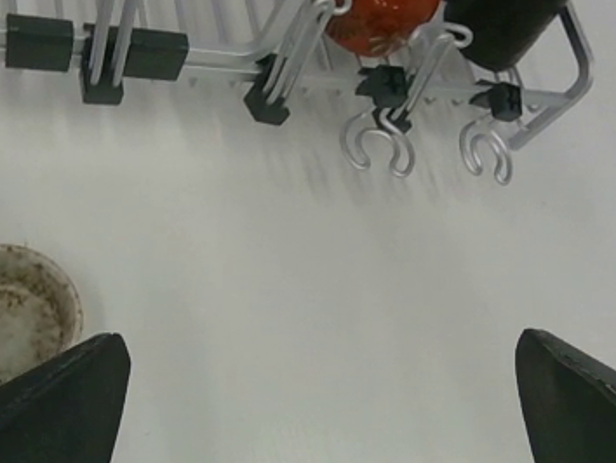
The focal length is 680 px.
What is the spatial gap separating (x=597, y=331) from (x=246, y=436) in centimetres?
28.8

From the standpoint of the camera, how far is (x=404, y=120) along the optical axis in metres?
0.437

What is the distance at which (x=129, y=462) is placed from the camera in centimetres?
33.7

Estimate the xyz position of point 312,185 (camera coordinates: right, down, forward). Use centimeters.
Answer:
(0.3, -3.0, 45.5)

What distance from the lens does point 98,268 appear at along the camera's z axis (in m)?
0.373

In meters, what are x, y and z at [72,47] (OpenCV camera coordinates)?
(-0.115, -0.089, 0.335)

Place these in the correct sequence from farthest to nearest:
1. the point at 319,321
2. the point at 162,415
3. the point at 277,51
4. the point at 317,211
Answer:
1. the point at 317,211
2. the point at 319,321
3. the point at 277,51
4. the point at 162,415

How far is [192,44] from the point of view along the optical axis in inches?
14.23

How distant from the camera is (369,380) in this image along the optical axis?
41.0 cm

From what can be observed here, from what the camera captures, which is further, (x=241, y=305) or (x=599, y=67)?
(x=599, y=67)

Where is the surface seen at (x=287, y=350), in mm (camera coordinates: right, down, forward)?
(-12, 70, 397)

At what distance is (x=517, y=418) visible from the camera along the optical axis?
442 millimetres

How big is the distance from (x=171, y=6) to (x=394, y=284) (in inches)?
9.51

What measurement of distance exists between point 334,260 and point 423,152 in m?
0.126

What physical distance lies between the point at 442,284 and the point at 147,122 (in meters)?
0.222

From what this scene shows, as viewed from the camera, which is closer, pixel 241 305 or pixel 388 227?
pixel 241 305

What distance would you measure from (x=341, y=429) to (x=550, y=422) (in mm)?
277

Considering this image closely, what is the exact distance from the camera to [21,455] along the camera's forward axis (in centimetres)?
9.8

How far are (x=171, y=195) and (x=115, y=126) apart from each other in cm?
5.5

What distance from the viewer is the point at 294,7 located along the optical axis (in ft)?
1.133

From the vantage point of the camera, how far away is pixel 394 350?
0.426 m

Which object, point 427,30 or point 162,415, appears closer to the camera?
point 162,415

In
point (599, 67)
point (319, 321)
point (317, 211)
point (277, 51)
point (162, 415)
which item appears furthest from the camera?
point (599, 67)
